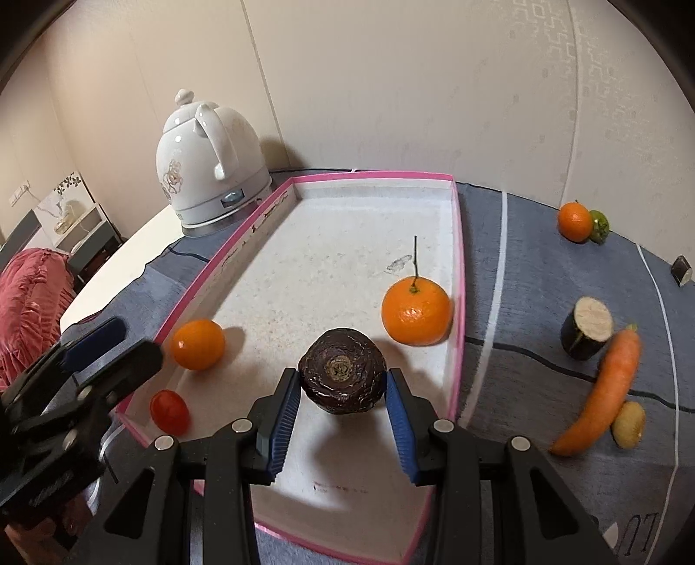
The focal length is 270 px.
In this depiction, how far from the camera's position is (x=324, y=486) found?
10.8cm

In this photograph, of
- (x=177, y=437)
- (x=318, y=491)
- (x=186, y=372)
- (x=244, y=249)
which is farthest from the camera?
(x=244, y=249)

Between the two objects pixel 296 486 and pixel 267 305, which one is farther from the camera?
pixel 267 305

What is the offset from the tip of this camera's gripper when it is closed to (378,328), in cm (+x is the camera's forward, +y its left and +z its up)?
(3.5, -2.0, 2.2)

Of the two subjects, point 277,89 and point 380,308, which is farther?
point 277,89

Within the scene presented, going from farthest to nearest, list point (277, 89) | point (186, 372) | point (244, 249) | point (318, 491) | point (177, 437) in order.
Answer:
point (277, 89) > point (244, 249) > point (186, 372) > point (177, 437) > point (318, 491)

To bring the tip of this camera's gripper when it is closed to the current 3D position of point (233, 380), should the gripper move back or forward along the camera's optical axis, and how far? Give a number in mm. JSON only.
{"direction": "forward", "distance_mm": 27}

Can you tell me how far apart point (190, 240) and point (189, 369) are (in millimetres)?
223

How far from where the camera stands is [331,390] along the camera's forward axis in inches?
4.35

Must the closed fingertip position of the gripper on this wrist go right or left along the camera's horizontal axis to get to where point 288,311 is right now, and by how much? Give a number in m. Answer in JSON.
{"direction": "left", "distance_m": 0.040}

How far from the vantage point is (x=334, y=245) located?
0.228 meters

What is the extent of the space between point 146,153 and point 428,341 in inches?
34.93

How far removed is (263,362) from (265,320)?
0.115 feet

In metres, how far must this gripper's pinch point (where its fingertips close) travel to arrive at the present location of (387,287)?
0.080

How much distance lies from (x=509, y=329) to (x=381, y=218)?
0.153m

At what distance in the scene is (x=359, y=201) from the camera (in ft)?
0.888

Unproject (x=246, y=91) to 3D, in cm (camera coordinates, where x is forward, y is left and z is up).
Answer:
(29.2, 14.9, 32.5)

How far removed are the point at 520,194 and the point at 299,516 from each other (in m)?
0.348

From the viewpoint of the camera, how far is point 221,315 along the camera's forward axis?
0.198 meters

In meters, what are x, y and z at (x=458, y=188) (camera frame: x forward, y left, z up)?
(0.262, -0.131, 0.130)

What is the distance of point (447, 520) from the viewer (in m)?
0.041

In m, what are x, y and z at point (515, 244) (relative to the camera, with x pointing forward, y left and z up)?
(0.191, -0.148, 0.052)

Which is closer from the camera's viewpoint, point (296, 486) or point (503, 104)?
point (296, 486)

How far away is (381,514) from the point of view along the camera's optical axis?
0.094m

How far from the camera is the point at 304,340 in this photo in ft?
0.551

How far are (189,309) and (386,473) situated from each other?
176 millimetres

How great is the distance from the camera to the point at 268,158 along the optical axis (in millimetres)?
385
